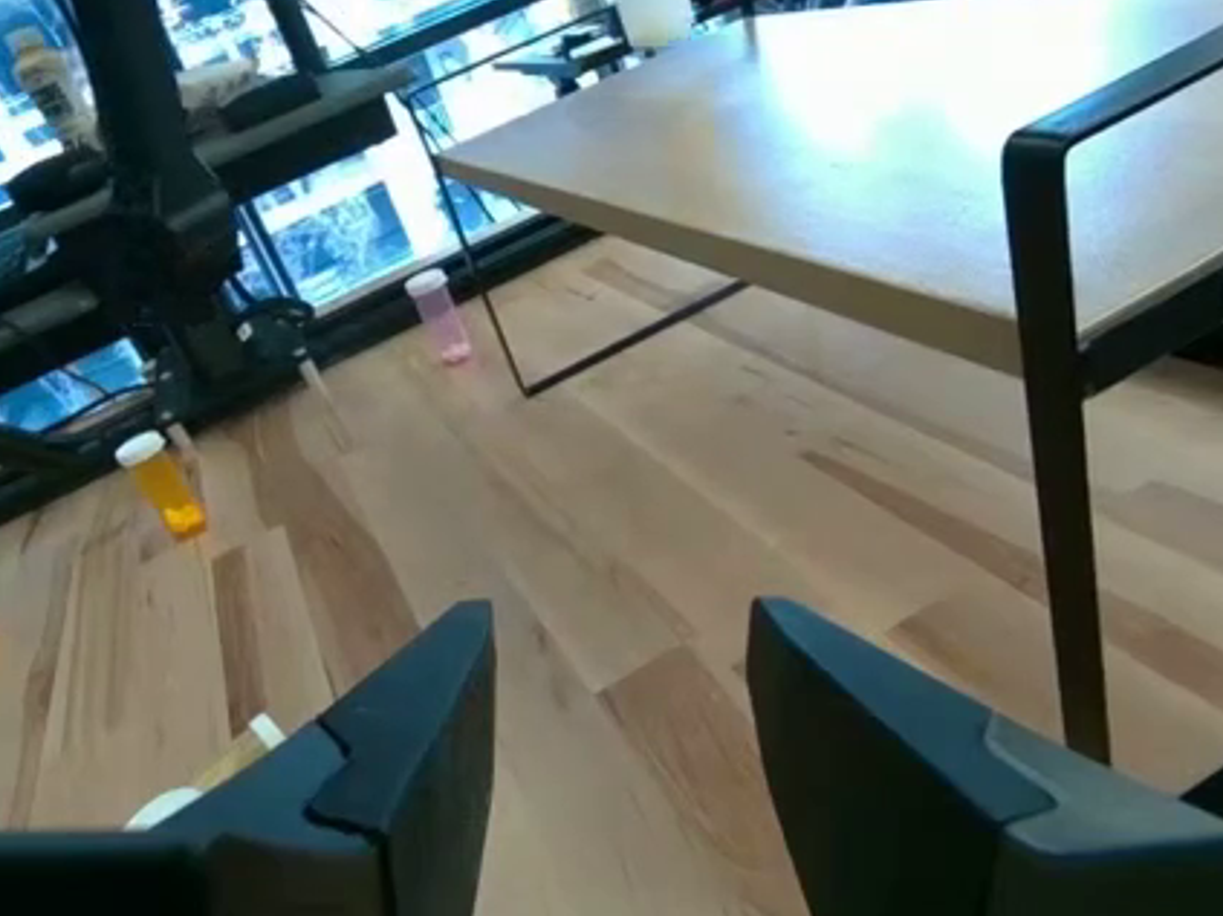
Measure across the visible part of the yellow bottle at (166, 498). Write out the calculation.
Real size ≈ 6.6 cm
Edges: (133, 437), (187, 536)
Size in pixels = √((187 - 133)² + (536 - 437)²) = 113 px
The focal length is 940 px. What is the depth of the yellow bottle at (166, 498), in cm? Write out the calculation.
Depth = focal length · real size / size in pixels = 940 · 6.6 / 113 = 54.9 cm
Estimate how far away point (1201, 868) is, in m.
0.04
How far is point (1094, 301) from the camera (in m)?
0.16
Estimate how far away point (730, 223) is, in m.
0.24
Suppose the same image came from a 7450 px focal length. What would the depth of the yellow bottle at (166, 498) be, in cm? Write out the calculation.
Depth = focal length · real size / size in pixels = 7450 · 6.6 / 113 = 435.1 cm
